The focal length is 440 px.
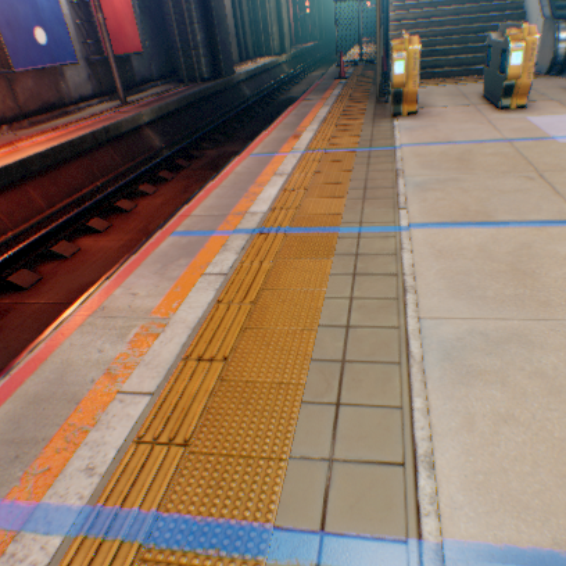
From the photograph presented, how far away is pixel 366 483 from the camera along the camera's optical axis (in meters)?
1.91

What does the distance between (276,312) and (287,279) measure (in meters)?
0.46

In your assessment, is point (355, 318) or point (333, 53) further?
point (333, 53)

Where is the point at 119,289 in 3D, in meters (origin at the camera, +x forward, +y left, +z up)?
(3.74, 1.33, -0.05)

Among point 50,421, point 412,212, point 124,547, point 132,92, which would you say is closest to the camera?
point 124,547

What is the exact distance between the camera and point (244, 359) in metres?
2.73

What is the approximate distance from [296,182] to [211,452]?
13.4 feet

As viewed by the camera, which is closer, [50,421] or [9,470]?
[9,470]

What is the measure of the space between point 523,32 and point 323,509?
8.56 meters

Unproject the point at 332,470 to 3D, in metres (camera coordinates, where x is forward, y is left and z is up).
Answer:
(1.99, -0.23, -0.84)

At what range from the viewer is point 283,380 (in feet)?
8.28

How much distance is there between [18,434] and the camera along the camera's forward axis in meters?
2.44

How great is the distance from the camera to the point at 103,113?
1321cm

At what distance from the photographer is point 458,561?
157 cm

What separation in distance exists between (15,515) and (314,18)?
54.6 metres

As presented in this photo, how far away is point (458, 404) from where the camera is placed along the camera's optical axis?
2.19m

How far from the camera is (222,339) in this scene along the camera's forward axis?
9.55ft

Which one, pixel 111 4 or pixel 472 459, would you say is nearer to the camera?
pixel 472 459

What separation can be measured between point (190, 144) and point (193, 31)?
7.89 metres

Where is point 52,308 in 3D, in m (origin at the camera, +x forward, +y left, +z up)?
(6.09, 3.05, -0.34)

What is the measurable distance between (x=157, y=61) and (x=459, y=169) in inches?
693

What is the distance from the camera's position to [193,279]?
147 inches

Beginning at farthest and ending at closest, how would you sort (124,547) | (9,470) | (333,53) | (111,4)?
(333,53), (111,4), (9,470), (124,547)
